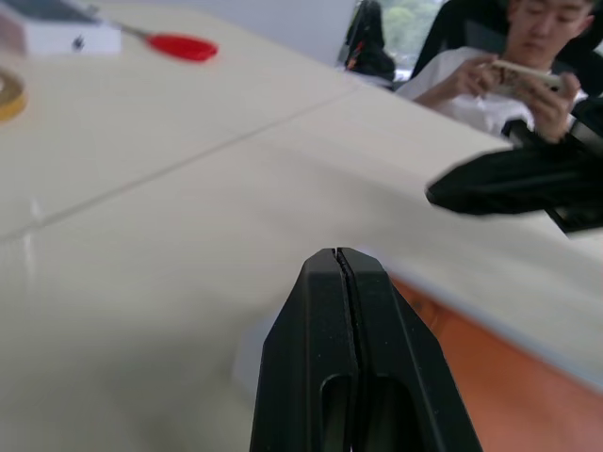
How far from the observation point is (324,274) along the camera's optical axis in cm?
7.7

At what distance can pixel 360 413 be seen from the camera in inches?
2.37

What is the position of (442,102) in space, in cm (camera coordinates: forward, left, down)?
(79.8, -30.3, -27.1)

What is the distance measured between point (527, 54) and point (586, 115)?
0.812 metres

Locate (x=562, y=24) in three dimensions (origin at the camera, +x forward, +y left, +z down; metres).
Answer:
(0.778, -0.554, -0.430)

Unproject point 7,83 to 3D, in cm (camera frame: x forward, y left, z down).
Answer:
(27.5, 22.1, -10.8)

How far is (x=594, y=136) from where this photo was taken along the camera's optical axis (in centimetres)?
16.3

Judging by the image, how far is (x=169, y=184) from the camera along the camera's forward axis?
0.799ft

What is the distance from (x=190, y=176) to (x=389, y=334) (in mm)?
221

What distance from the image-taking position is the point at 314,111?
43.4cm

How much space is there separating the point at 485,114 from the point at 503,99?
0.051 m

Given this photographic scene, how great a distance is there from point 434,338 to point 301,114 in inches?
14.93

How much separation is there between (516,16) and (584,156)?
0.847 meters

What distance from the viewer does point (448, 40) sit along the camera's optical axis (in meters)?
0.922

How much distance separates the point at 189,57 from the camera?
1.500ft

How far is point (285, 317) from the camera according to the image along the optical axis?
70 millimetres

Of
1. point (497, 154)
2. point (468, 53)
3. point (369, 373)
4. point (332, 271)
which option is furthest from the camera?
point (468, 53)

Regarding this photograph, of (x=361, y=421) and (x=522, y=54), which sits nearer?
(x=361, y=421)

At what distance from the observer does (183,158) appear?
10.78 inches

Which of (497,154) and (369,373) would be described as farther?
(497,154)

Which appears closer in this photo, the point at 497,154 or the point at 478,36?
the point at 497,154

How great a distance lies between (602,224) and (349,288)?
0.176 metres

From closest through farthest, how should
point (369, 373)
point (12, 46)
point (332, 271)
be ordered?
point (369, 373)
point (332, 271)
point (12, 46)
